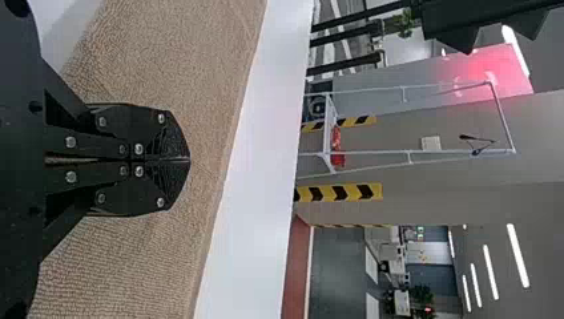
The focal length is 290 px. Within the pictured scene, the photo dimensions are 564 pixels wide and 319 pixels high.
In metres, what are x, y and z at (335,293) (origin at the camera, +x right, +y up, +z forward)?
(0.656, -1.789, 3.811)

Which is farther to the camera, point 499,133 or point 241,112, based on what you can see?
point 499,133

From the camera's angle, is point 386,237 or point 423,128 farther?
point 386,237

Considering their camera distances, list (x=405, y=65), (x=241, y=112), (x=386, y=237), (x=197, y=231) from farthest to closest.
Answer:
(x=386, y=237) > (x=405, y=65) > (x=241, y=112) > (x=197, y=231)

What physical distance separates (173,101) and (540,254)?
5.814m

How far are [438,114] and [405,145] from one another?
0.348 meters

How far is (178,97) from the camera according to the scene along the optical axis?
242 millimetres

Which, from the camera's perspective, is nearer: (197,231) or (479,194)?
(197,231)

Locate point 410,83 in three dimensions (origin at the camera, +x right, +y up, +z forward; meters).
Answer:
(1.047, 0.636, 2.429)

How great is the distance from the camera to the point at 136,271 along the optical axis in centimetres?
19.1

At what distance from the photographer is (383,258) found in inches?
323.23

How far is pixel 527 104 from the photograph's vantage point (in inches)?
76.99

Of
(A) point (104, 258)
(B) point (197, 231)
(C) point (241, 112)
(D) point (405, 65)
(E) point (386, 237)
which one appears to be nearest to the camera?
(A) point (104, 258)

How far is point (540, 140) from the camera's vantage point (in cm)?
181.4

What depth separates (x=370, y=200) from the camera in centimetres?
214.9

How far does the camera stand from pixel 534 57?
459.6 centimetres

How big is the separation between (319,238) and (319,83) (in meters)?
1.774

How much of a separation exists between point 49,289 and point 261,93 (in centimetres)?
31.9

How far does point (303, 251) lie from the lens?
288.1 centimetres

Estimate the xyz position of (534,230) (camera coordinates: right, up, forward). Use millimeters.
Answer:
(3820, -1117, 4414)

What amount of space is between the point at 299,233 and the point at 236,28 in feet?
8.671

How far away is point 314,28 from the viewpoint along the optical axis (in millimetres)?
2022

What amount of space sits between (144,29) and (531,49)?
6273 mm
